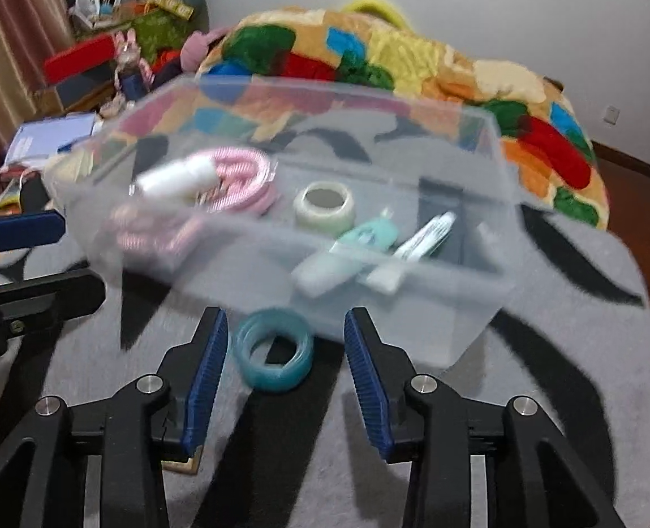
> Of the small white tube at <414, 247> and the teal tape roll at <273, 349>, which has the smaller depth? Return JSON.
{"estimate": "teal tape roll"}
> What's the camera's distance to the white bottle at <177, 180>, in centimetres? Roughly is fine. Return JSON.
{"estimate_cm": 19}
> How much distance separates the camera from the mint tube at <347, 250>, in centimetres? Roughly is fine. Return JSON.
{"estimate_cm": 13}
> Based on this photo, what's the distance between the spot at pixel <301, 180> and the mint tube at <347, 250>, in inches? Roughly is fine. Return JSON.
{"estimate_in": 6}
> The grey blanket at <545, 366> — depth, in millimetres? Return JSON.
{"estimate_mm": 166}
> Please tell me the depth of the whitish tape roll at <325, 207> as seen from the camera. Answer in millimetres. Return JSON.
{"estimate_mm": 227}
